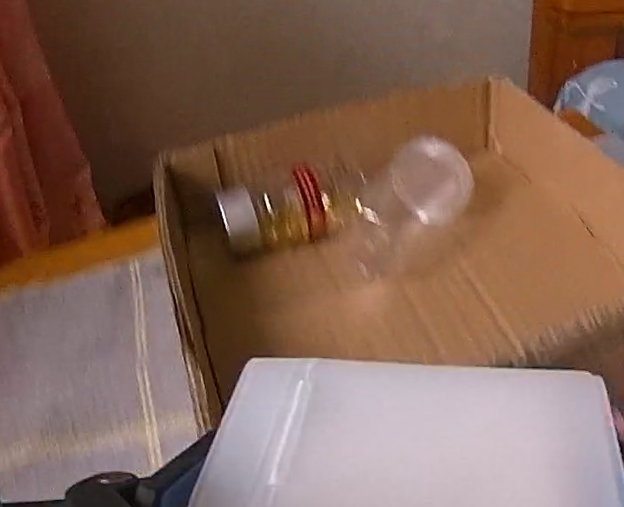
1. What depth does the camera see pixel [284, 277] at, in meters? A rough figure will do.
0.40 m
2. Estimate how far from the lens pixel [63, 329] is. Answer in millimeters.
400 mm
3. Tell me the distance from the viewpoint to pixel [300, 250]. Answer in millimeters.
420 mm
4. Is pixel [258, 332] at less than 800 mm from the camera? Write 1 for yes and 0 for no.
1
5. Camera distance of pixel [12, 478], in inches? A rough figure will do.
12 in
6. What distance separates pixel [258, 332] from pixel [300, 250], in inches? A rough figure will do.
3 in
